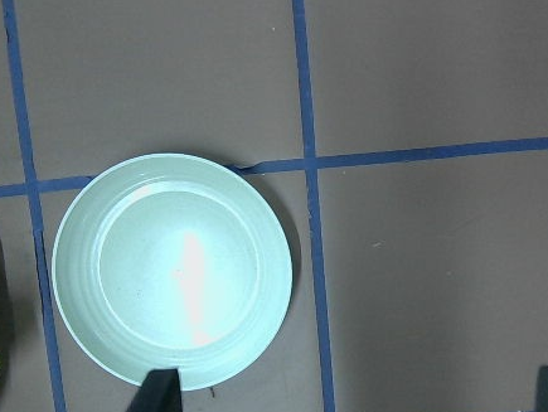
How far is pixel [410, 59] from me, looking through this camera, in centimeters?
It's about 48.5 cm away.
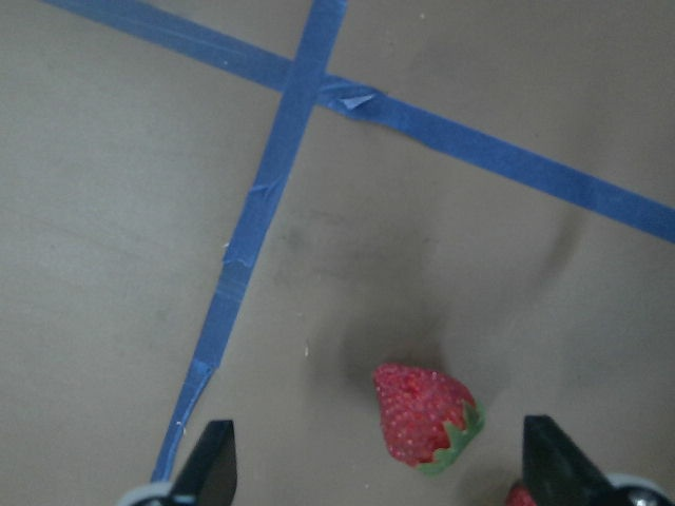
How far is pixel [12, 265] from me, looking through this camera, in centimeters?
It's about 16.8 cm away.
